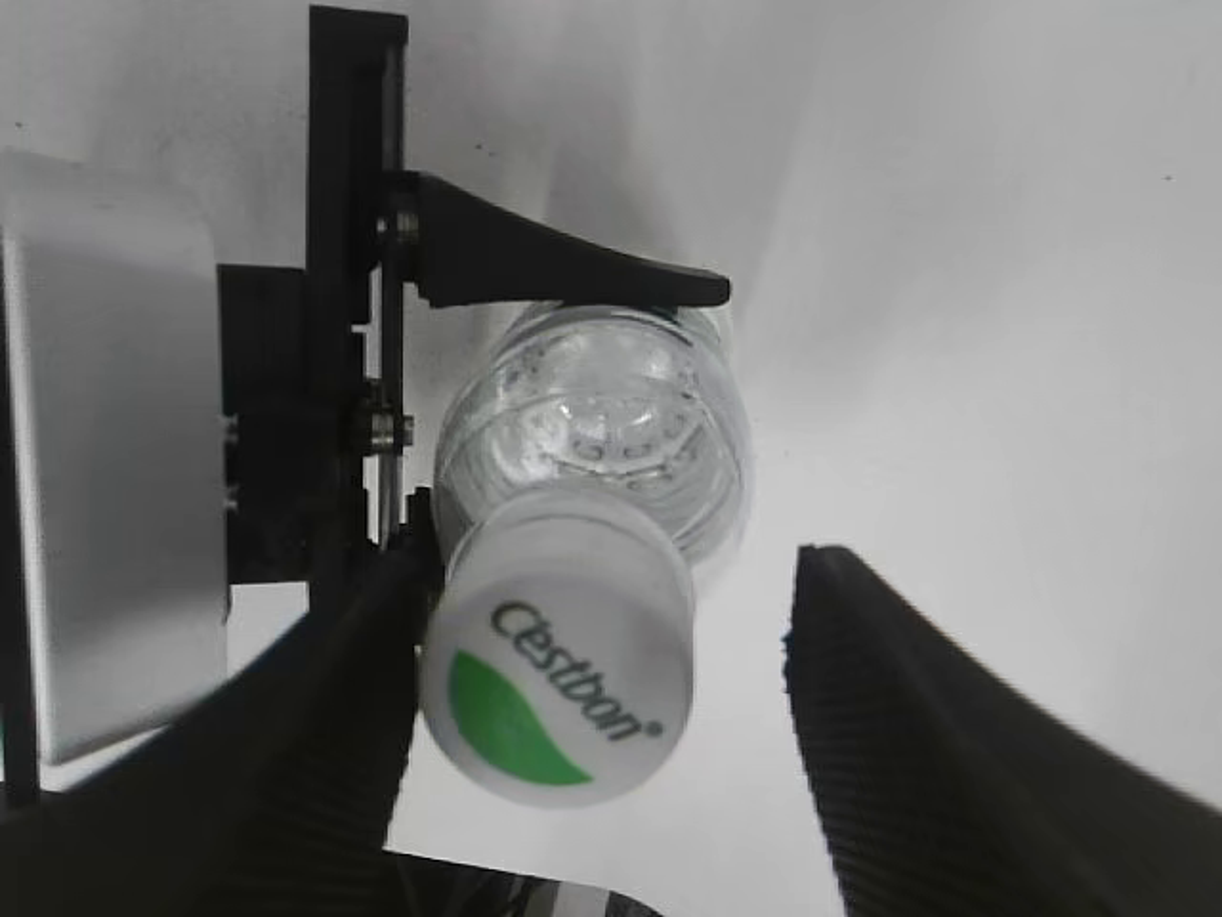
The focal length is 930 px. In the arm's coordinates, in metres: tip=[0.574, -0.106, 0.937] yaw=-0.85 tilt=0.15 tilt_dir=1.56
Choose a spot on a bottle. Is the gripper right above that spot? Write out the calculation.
Bottle: pixel (566, 686)
Going straight down, the gripper lands at: (607, 620)
Error right in the image: about -0.002 m
Error up in the image: about 0.002 m
Image right, in the arm's axes = (cos(yaw), sin(yaw)) = (cos(-0.85), sin(-0.85)) = (0.660, -0.751)
Image up, in the arm's axes = (-sin(yaw), cos(yaw)) = (0.751, 0.660)
Move = error right * image right + error up * image up = -0.002 * (0.660, -0.751) + 0.002 * (0.751, 0.660) = (0.000, 0.003) m
Target = tip + move = (0.574, -0.106) + (0.000, 0.003) = (0.574, -0.103) m
Distance to move = sqrt(0.000^2 + 0.003^2) = 0.003 m
Lined up (within 0.02 m)? 0.003 < 0.02, so yes
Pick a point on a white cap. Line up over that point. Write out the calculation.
White cap: pixel (558, 644)
Going straight down, the gripper lands at: (607, 620)
Error right in the image: about -0.003 m
Error up in the image: about 0.007 m (measured in the arm's xy plane; from this camera angle, the point appears below the landing spot)
Image right, in the arm's axes = (cos(yaw), sin(yaw)) = (cos(-0.85), sin(-0.85)) = (0.660, -0.751)
Image up, in the arm's axes = (-sin(yaw), cos(yaw)) = (0.751, 0.660)
Move = error right * image right + error up * image up = -0.003 * (0.660, -0.751) + 0.007 * (0.751, 0.660) = (0.003, 0.007) m
Target = tip + move = (0.574, -0.106) + (0.003, 0.007) = (0.577, -0.099) m
Distance to move = sqrt(0.003^2 + 0.007^2) = 0.008 m
Lined up before moving (within 0.02 m)? 0.008 < 0.02, so yes
